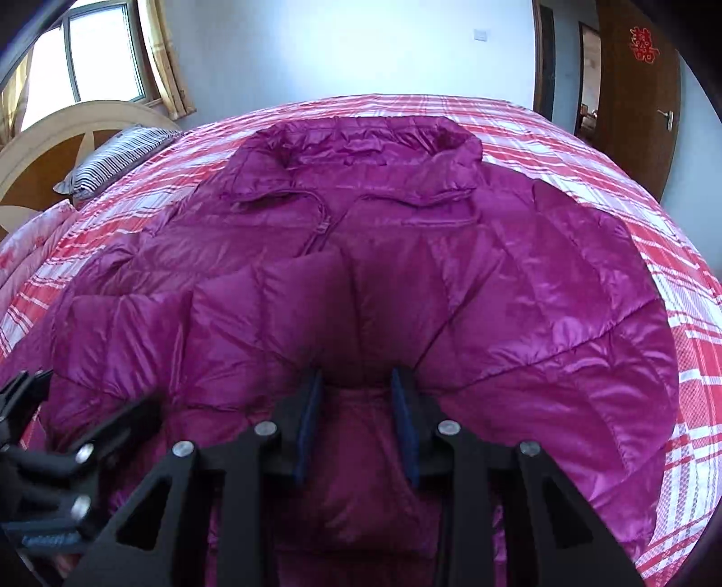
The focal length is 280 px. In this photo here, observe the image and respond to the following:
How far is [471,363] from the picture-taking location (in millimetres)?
104

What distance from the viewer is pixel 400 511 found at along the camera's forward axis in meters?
0.072

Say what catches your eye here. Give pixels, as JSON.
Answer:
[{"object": "striped pillow", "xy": [118, 158]}, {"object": "window", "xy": [103, 59]}, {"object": "wooden headboard", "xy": [68, 134]}]

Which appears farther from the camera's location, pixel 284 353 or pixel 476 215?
pixel 476 215

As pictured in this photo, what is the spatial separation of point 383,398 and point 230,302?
0.083 metres

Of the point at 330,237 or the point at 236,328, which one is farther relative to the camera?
the point at 330,237

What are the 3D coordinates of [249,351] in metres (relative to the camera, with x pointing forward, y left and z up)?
(0.114, 0.046, -0.019)

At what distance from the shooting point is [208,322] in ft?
0.393

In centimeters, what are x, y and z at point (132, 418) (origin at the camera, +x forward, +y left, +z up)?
(8.0, 9.1, -4.5)

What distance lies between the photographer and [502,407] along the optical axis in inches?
3.58

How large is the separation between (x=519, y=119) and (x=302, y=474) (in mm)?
795

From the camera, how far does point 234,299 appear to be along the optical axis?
0.124 m

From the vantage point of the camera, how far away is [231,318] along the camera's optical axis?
12.0 centimetres

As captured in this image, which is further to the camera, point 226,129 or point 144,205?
point 226,129

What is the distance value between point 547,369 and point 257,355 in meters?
0.127

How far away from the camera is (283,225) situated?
0.615ft

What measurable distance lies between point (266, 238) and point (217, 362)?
0.305 ft

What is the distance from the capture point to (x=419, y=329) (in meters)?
0.115
